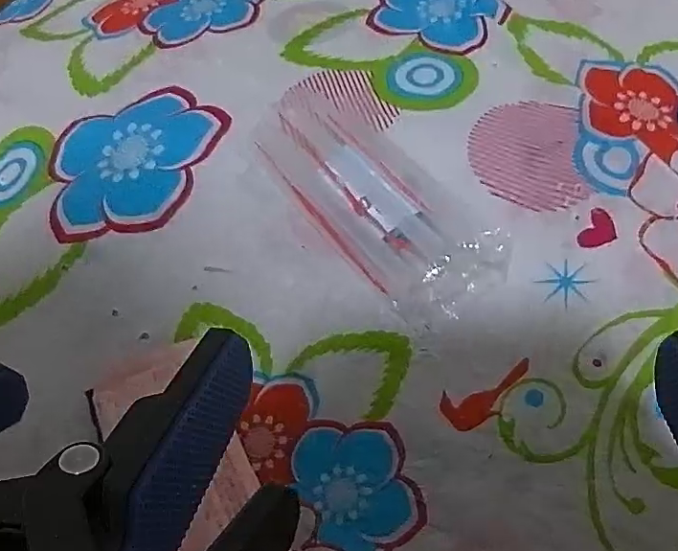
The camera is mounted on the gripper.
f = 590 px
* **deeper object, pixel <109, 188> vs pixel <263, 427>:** pixel <109, 188>
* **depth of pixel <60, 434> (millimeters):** 172
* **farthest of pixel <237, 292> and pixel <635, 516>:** pixel <237, 292>
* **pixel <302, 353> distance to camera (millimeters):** 183
